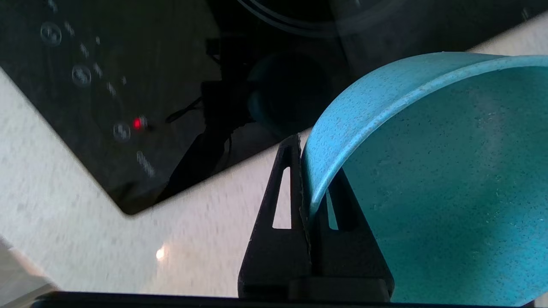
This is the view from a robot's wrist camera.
Prompt: Can you tell if pixel (x=119, y=85) is more than 40 cm away from the camera?
Response: No.

Prompt: What distance is there between pixel (x=63, y=216) and pixel (x=386, y=206)? (Unit: centimeters)
Response: 26.4

Prompt: distance camera pixel (x=505, y=136)
(Unit: centimeters)
Response: 15.3

Prompt: How far off is pixel (x=55, y=143) from whoever took this picture? (Unit: centimeters)
Response: 21.9

Prompt: What is the depth value of pixel (x=386, y=206)? (Unit: centimeters)
Response: 18.1

Prompt: distance pixel (x=127, y=111) and pixel (x=55, y=143)
(Unit: centimeters)
Response: 6.6

Prompt: I'm trying to figure out if pixel (x=127, y=111) or pixel (x=424, y=198) is closer to the camera. Which?
Response: pixel (x=424, y=198)

Prompt: What distance separates pixel (x=63, y=216) from the camera? (Unit: centimeters)
Response: 23.9

